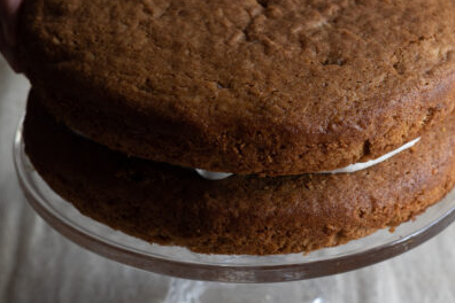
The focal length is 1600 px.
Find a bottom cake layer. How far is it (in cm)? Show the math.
Location: (247, 195)
Endpoints: (40, 175), (447, 192)
Span in pixels = √((447 - 40)² + (192 - 175)²) = 407 px
Real span ≈ 18.9 cm
Distance = focal length × real span / span in pixels = 1600 × 18.9 / 407 = 74.3 cm
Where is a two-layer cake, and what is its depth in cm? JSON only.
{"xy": [251, 83], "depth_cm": 72.5}
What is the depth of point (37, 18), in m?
0.79
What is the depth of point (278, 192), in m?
0.73
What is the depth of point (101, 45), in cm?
75.4
